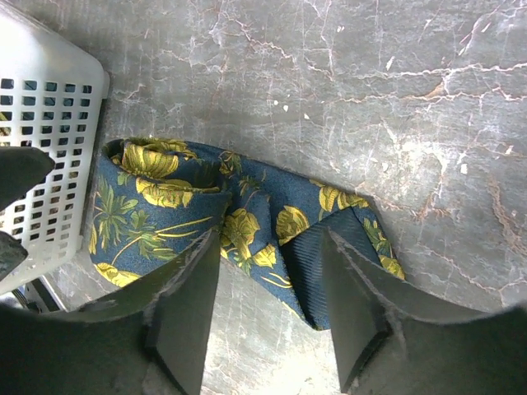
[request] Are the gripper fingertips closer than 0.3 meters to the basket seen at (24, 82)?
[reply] yes
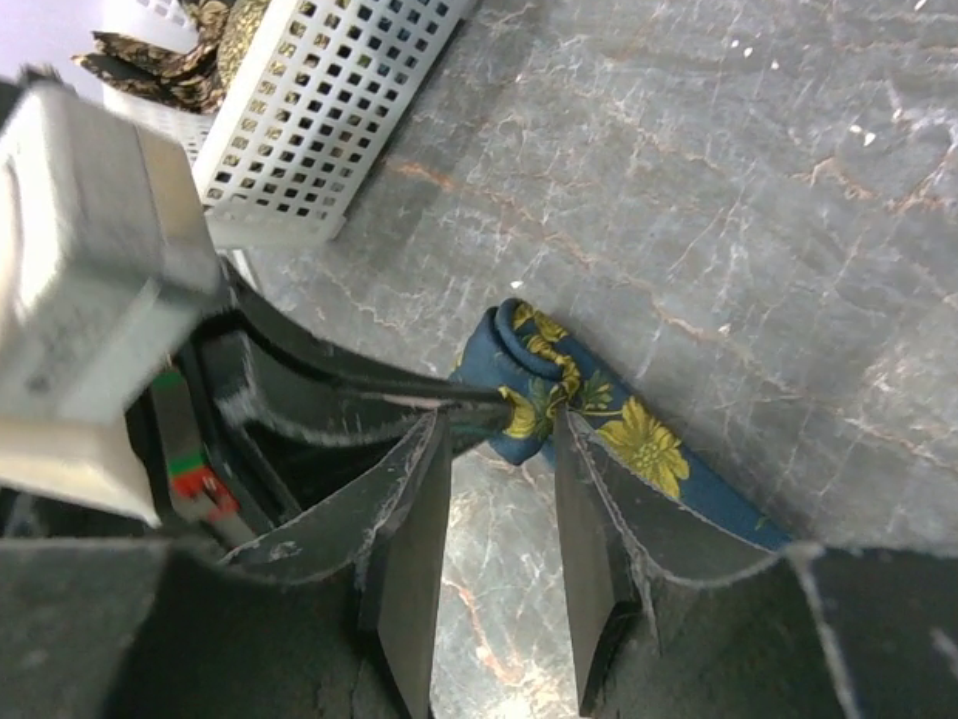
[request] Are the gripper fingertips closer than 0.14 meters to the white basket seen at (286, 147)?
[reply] no
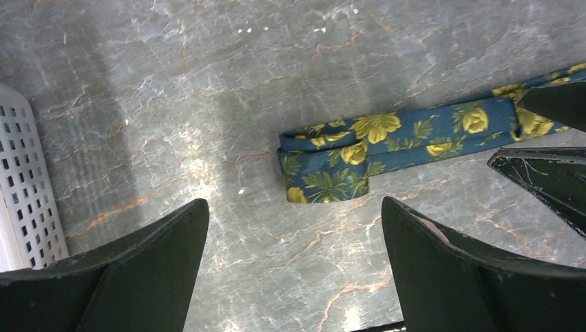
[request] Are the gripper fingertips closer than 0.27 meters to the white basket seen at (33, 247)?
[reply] yes
